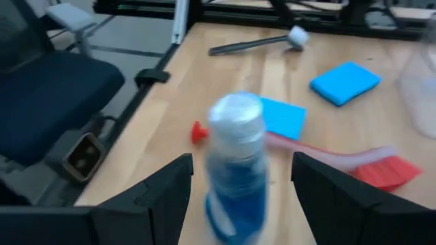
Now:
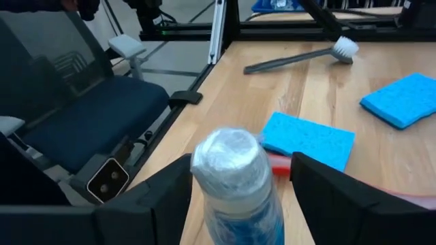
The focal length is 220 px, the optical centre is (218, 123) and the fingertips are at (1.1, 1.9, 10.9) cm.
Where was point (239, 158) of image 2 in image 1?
[250, 113]
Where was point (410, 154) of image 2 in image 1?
[346, 125]
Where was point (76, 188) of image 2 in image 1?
[51, 164]
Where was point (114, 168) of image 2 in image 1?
[88, 144]
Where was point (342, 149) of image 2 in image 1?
[296, 122]
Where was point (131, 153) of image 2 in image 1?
[102, 130]
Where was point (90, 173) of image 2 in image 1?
[65, 149]
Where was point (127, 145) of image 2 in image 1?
[98, 122]
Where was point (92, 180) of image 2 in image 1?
[70, 155]
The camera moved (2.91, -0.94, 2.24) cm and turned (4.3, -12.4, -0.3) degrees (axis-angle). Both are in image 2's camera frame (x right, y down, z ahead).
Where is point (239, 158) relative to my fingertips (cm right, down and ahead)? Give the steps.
Same point in image 1: (250, 113)
Lens distortion: small
Without the rotation = (250, 113) rotated by (-4.3, 12.4, 0.3) degrees = (301, 130)
Disparity in x = 301 - 239 = 62 px
Pixels from centre = 301 - 218 = 83 px
Depth = (focal length * move right - pixels from centre * move ahead) / disparity = (220 * 2.91 - 83 * 2.24) / 62 = (640.2 - 185.92) / 62 = 454.28 / 62 = 7.3 cm
Right of the camera = (x - centre x) * depth / focal length = (239 - 218) * 7.3 / 220 = 0.7 cm
Down from the camera = (y - centre y) * depth / focal length = (158 - 123) * 7.3 / 220 = 1.2 cm
Offset = (right, down, depth) - fingertips = (0.7, 1.2, 7.3) - (1.1, 1.9, 10.9) = (-0.4, -0.7, -3.6) cm
Between the fingers? no
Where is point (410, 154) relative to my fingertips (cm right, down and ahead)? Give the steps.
Same point in image 1: (346, 125)
Lens distortion: small, but the shift is too small to rely on once the turn is undone
Depth by eye ~ 24.4 cm
Right of the camera ~ 21.5 cm
Down from the camera ~ 3.4 cm
Offset = (right, down, depth) - fingertips = (21.5, 3.4, 24.4) - (1.1, 1.9, 10.9) = (20.4, 1.5, 13.5) cm
Between the fingers? no
